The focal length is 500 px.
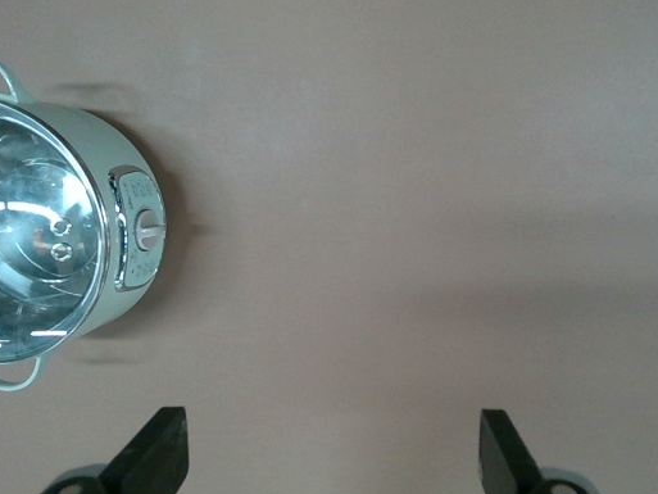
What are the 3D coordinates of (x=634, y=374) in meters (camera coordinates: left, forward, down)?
(-0.354, 0.548, 0.147)

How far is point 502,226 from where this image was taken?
1.772 feet

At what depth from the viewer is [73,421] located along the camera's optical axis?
25.02 inches

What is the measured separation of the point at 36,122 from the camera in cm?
43.6

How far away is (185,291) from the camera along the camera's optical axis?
0.59 m

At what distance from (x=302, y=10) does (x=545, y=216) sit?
0.34 m

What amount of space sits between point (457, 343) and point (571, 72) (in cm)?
32.1

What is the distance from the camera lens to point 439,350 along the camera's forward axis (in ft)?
1.87

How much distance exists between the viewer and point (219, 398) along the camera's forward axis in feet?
2.00

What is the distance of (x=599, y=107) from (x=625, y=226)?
0.13 m

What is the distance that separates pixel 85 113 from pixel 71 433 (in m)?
0.39

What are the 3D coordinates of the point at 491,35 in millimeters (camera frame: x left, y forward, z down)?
(-172, 511, -223)

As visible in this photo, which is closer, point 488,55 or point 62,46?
point 488,55

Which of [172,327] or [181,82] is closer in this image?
[181,82]

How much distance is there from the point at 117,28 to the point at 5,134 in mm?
163

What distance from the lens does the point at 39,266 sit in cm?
53.9

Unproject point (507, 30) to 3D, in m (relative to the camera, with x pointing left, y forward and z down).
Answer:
(-0.188, 0.508, -0.228)

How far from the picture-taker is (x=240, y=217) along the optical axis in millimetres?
572

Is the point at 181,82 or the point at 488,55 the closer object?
the point at 488,55

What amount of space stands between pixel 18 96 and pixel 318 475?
1.685 ft

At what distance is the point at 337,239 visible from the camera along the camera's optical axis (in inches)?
22.17
